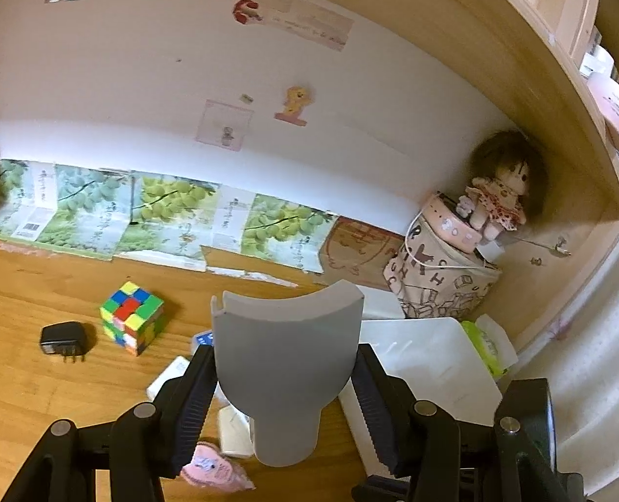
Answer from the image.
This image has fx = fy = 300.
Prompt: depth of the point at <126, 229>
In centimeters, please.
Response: I'd say 44.6 cm.

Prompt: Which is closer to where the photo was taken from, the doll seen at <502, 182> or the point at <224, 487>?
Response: The point at <224, 487>, by the look of it.

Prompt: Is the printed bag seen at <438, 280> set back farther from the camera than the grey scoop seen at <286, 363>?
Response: yes

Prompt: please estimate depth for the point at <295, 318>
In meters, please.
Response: Roughly 0.095 m.

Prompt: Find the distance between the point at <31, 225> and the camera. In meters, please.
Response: 0.351 m.

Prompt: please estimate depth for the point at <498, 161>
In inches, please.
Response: Maybe 18.5 in.

